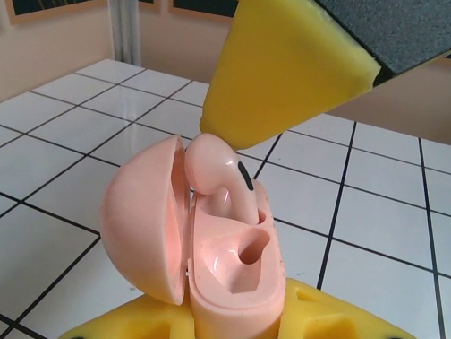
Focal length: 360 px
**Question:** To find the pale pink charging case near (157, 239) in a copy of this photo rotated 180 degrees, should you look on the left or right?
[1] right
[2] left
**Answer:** [1] right

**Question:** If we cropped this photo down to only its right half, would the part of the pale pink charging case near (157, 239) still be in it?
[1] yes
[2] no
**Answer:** [2] no

